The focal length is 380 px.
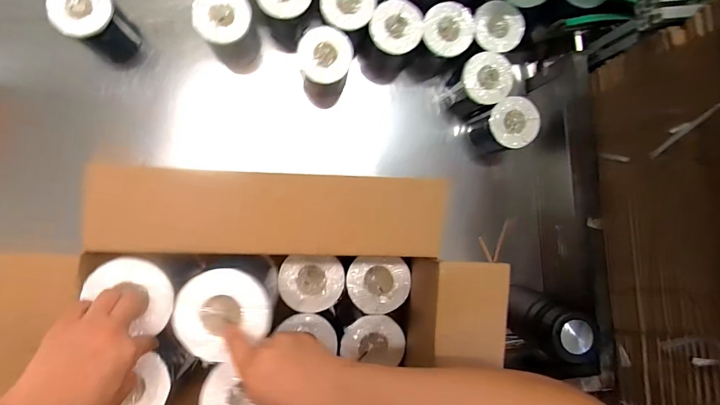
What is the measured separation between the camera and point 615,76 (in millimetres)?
599

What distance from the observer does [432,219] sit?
0.420 m

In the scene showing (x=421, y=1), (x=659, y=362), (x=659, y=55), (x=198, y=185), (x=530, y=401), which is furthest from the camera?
(x=421, y=1)

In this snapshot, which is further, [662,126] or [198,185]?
[662,126]

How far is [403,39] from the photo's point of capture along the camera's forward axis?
2.140 ft

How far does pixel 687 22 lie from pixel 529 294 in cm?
48.4

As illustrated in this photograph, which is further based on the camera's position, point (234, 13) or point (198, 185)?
point (234, 13)

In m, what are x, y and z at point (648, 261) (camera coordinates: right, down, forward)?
(0.455, 0.093, 0.593)

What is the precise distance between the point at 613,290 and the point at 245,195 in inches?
24.71

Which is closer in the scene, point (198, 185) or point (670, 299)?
point (198, 185)

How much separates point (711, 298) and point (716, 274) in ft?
0.140

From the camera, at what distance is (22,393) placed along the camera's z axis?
0.292 metres

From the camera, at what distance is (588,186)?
65.3 cm

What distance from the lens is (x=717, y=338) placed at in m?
0.525

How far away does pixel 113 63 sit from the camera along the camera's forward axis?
0.694 metres

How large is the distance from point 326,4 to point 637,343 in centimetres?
76.4

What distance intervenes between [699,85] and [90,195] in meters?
0.709

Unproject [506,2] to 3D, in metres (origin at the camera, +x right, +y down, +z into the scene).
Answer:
(0.261, -0.356, 0.668)

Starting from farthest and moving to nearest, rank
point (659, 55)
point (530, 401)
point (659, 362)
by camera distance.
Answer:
point (659, 362)
point (659, 55)
point (530, 401)

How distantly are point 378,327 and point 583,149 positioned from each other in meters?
0.462

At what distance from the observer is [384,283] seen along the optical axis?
1.844 ft

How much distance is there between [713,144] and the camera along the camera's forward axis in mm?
491

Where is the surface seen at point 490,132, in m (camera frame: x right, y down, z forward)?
(0.236, -0.126, 0.681)
